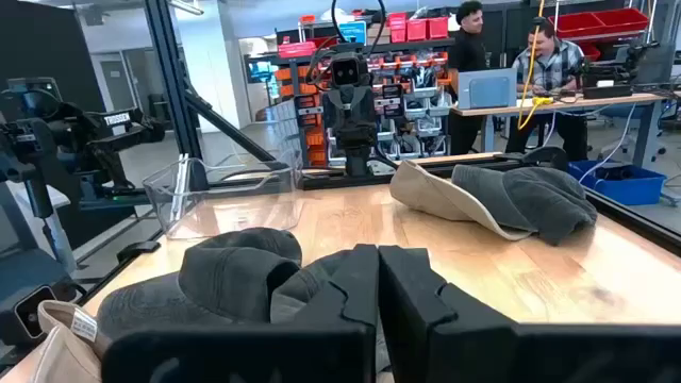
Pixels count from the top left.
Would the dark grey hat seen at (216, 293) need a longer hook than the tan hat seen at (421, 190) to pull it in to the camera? No
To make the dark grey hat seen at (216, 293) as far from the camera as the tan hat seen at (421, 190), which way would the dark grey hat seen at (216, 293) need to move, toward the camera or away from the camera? Away from the camera
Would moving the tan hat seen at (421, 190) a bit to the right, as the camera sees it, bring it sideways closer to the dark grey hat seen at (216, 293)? No
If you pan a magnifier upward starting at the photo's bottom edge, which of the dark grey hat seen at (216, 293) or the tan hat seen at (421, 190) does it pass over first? The dark grey hat
